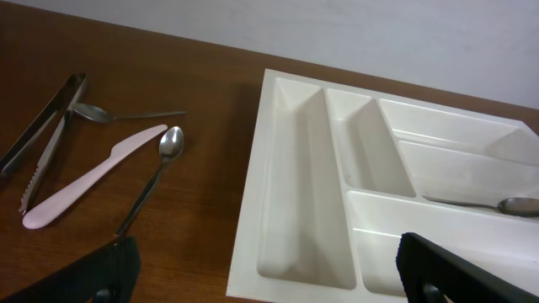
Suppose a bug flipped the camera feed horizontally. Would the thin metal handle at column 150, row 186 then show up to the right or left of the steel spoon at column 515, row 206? Right.
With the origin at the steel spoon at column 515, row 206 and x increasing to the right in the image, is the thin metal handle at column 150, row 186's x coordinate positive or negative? Negative.
